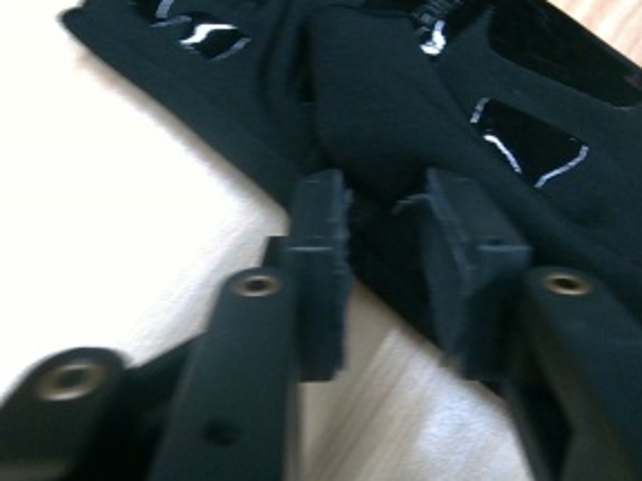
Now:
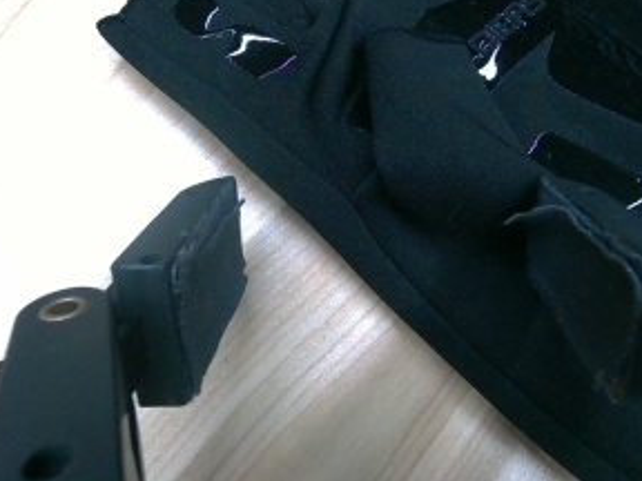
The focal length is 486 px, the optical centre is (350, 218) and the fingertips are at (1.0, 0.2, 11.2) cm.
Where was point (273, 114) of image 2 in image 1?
[227, 94]
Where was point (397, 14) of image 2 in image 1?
out of view
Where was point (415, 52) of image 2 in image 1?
[360, 28]
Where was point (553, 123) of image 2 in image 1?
[495, 89]
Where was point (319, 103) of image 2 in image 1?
[269, 81]
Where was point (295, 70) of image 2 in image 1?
[245, 51]
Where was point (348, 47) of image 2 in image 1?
[296, 27]
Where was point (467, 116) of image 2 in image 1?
[411, 85]
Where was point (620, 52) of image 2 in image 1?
[554, 24]
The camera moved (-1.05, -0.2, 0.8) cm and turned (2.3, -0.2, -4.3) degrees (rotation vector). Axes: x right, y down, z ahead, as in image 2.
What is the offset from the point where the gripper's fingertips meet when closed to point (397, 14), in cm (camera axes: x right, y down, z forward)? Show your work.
Same point in image 1: out of view, so can't triangulate
Depth: about 11.7 cm
Right of the camera = (x - centre x) * depth / focal length = (397 - 350) * 11.7 / 486 = 1.1 cm
Down from the camera = (y - centre y) * depth / focal length = (14 - 218) * 11.7 / 486 = -4.9 cm
From the fingertips = (right, down, depth) - fingertips = (1.1, -4.9, 11.7) - (1.0, 0.2, 11.2) = (0.1, -5.1, 0.5) cm
Would the fingertips close on that exact spot? no
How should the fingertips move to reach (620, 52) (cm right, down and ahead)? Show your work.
Same point in image 1: (554, 24)
Lens distortion: small
With the camera's turn undone = (554, 24) rotated by (-2.3, 0.2, 4.3) degrees = (566, 62)
Parallax in x = 566 - 620 = -54 px
Pixels from centre = 566 - 350 = 216 px
Depth = (focal length * move right - pixels from centre * move ahead) / parallax = (486 * (-1.05) - 216 * 0.8) / (-54) = (-510.3 - 172.8) / (-54) = -683.1 / (-54) = 12.7 cm
Right of the camera = (x - centre x) * depth / focal length = (620 - 350) * 12.7 / 486 = 7.1 cm
Down from the camera = (y - centre y) * depth / focal length = (52 - 218) * 12.7 / 486 = -4.3 cm
From the fingertips = (right, down, depth) - fingertips = (7.1, -4.3, 12.7) - (1.0, 0.2, 11.2) = (6.1, -4.5, 1.5) cm
Would the fingertips close on that exact spot? no
